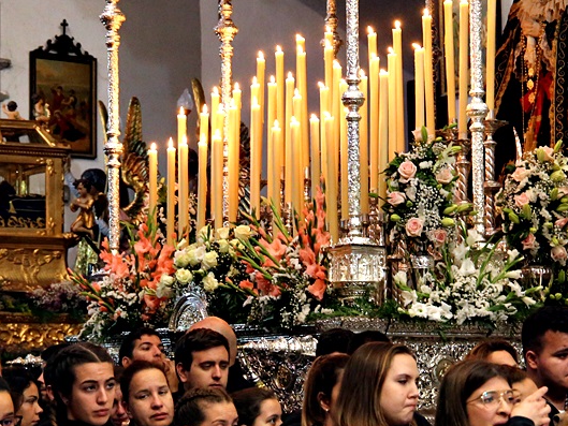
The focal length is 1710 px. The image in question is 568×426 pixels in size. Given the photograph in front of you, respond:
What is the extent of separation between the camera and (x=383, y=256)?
7089 mm

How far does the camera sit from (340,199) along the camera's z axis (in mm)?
8036

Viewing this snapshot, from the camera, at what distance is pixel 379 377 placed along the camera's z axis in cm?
484

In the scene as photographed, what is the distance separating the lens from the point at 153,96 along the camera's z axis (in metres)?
16.9

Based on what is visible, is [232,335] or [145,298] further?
[145,298]

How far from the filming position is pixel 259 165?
879cm

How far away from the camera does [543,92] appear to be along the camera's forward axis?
9394mm

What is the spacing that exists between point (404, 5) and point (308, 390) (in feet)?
44.0

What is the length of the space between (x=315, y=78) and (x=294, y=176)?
381 inches

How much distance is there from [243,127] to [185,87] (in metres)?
1.28

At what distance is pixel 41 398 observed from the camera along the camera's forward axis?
6667 mm

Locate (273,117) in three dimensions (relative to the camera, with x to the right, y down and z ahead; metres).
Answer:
(-0.06, -0.51, 9.16)

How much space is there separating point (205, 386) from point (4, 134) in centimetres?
840

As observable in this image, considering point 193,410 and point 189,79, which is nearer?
point 193,410

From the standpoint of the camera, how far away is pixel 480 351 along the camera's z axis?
565cm

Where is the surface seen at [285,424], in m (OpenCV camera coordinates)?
(0.00, 0.72, 5.83)

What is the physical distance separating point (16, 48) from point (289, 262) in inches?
376

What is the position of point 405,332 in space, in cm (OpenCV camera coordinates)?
(49, 48, 686)

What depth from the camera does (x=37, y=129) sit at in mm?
14123

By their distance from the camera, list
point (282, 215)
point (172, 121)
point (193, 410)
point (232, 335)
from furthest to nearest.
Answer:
1. point (172, 121)
2. point (282, 215)
3. point (232, 335)
4. point (193, 410)

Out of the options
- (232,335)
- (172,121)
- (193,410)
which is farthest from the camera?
(172,121)

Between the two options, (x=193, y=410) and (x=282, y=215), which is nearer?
(x=193, y=410)

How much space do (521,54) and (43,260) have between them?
5522 mm
